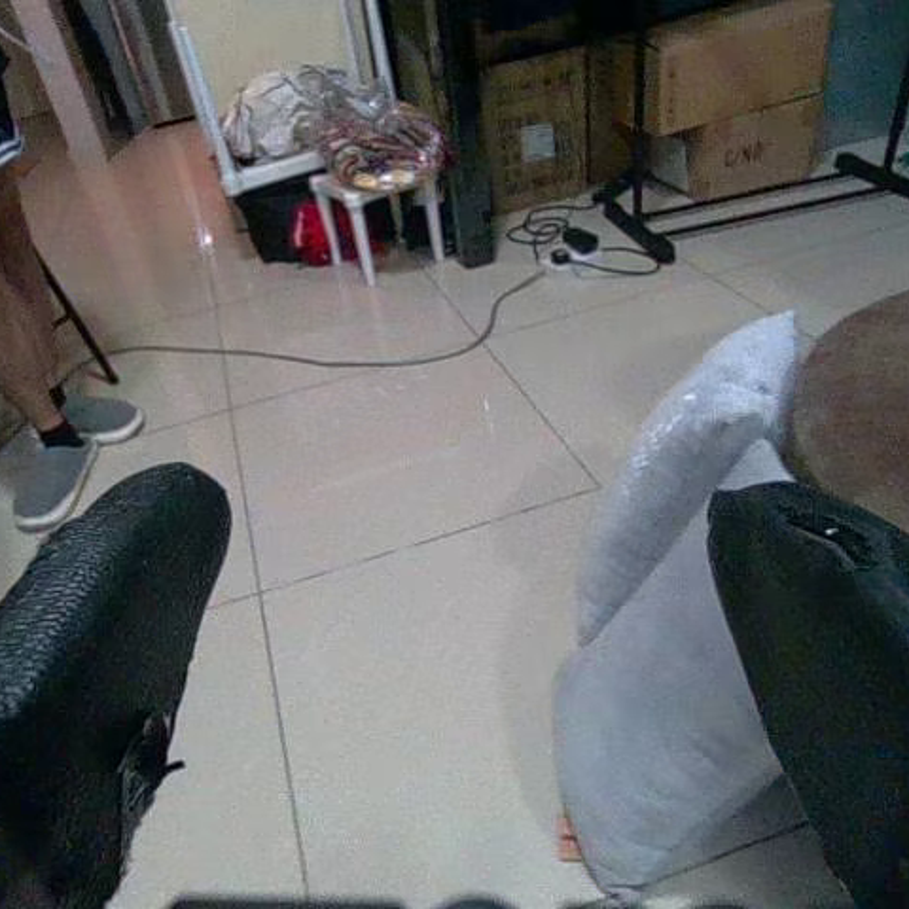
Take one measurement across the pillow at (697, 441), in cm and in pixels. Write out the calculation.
Actual size ≈ 37.5 cm
Edges: (581, 570), (796, 332)
Size in the image = √((796 − 581)² + (570 − 332)²) = 321 px
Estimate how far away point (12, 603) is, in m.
0.069
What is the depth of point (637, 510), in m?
0.867
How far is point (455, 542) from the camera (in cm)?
120.6
